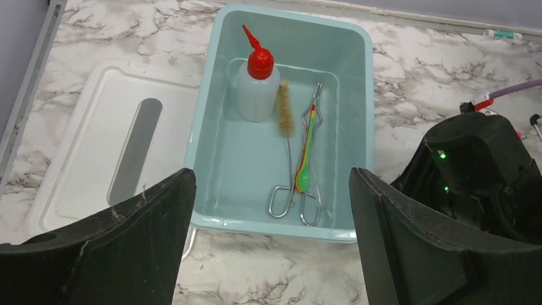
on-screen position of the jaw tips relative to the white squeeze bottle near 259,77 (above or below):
below
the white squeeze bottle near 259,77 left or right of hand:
left
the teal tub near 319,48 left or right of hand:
right
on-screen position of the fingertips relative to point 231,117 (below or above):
below
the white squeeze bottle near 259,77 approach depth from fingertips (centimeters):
25.6
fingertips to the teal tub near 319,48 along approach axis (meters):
0.340
